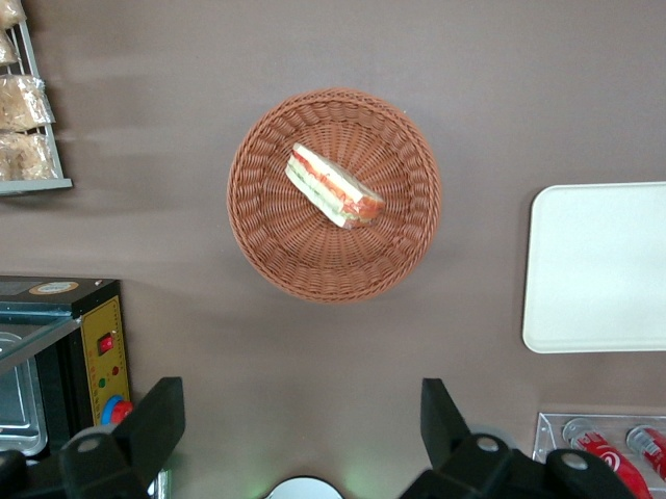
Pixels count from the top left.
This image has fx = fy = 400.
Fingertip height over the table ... 46 cm
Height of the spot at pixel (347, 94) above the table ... 6 cm
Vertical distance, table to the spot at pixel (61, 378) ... 12 cm
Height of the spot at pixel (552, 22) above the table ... 0 cm
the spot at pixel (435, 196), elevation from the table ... 6 cm
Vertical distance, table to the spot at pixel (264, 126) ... 6 cm
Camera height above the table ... 61 cm
